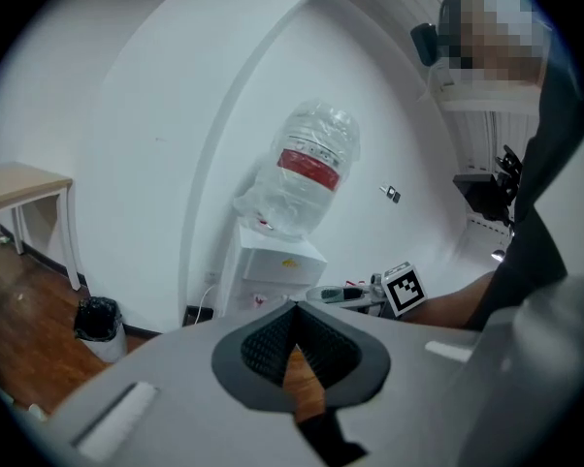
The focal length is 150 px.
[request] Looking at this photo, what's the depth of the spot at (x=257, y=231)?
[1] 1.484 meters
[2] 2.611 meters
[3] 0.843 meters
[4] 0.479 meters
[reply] [4] 0.479 meters
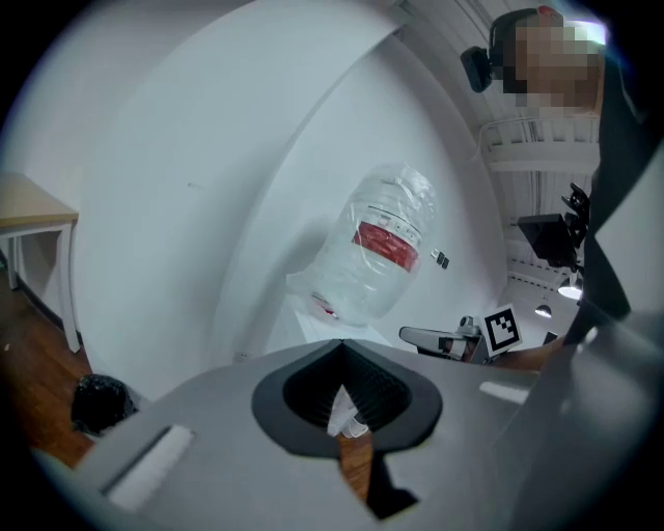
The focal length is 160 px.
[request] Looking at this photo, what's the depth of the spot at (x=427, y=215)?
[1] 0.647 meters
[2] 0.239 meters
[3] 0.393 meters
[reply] [3] 0.393 meters
